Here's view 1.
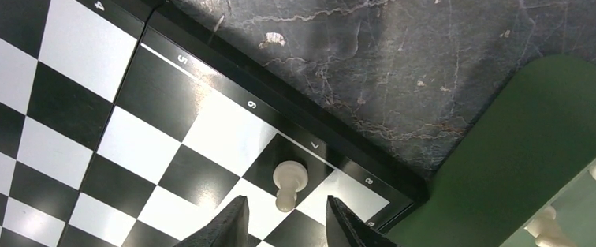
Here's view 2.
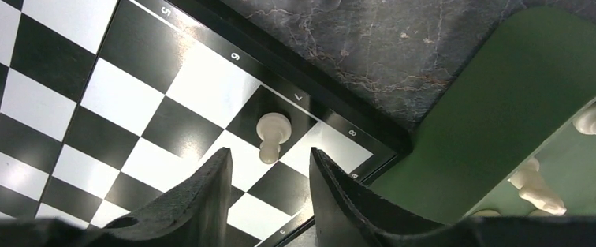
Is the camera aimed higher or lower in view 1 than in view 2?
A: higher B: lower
A: higher
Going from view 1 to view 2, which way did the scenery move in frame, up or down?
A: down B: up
B: up
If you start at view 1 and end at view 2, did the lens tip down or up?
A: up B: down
B: down
